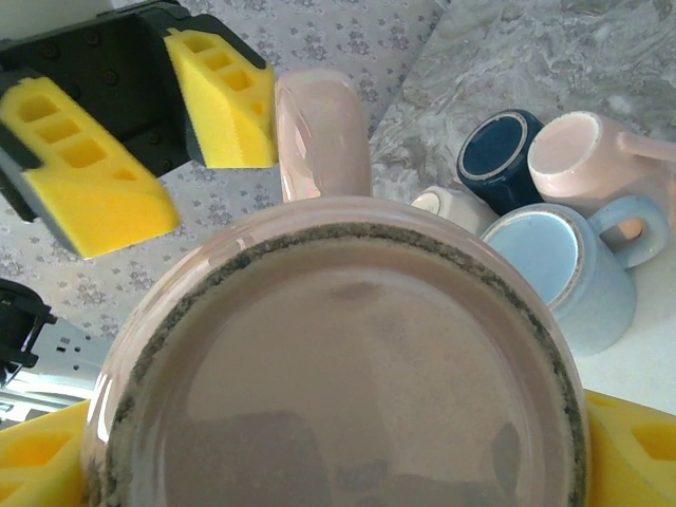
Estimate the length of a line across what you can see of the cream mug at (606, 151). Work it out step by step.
Actual size ≈ 5.9 cm
Endpoints: (599, 208), (610, 120)
Size in pixels = √((610 - 599)² + (208 - 120)²) = 89 px
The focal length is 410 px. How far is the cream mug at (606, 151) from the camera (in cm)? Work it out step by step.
Distance from the camera = focal length · actual size / size in pixels = 410 · 5.9 / 89 = 27.2 cm
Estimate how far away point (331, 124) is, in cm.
8.8
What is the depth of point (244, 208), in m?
0.78
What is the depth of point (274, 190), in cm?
79.2
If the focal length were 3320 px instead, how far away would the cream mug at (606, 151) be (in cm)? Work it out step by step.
Distance from the camera = focal length · actual size / size in pixels = 3320 · 5.9 / 89 = 220.1 cm
